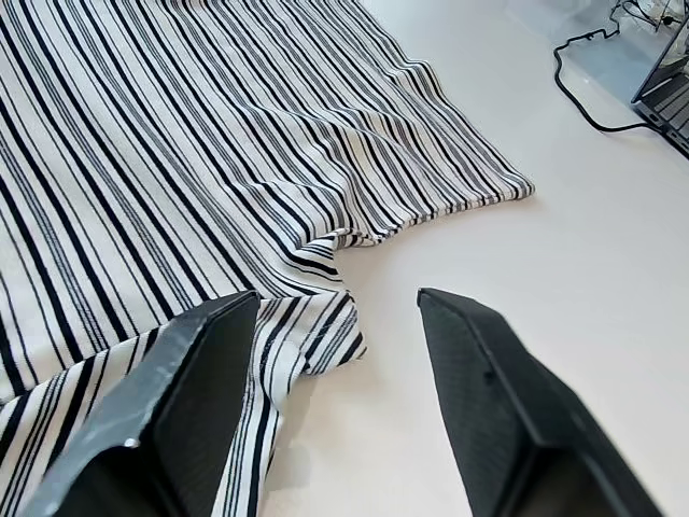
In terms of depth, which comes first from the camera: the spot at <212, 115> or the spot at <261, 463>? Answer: spot at <261, 463>
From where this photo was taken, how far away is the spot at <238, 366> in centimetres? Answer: 8.8
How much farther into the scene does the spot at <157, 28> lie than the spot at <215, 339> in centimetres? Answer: 20.2
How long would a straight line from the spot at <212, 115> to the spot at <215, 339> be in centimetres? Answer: 23.0
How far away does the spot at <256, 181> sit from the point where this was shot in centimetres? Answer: 22.6
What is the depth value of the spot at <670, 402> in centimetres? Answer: 22.6
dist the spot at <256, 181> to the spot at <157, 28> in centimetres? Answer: 18.0
